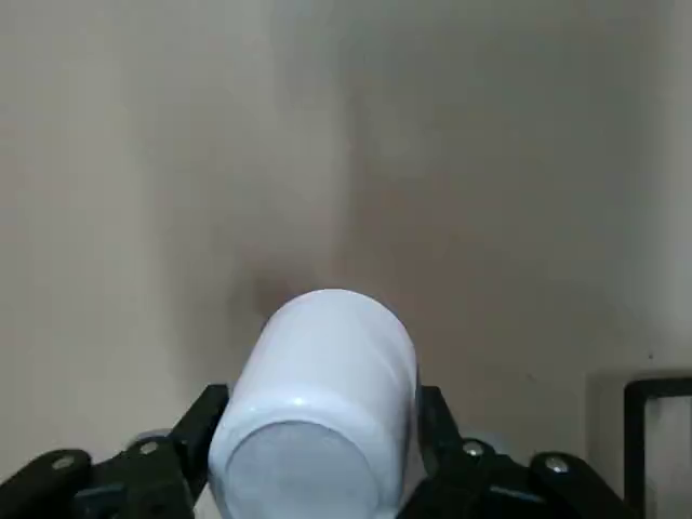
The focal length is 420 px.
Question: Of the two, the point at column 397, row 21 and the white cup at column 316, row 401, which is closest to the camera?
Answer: The white cup at column 316, row 401

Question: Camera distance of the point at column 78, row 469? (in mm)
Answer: 97 mm

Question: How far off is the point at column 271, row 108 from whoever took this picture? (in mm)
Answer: 180 mm

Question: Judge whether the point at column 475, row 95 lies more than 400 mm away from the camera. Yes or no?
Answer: No

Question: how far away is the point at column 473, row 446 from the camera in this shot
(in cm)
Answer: 10.3 cm

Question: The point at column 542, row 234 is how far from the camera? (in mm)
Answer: 179 mm

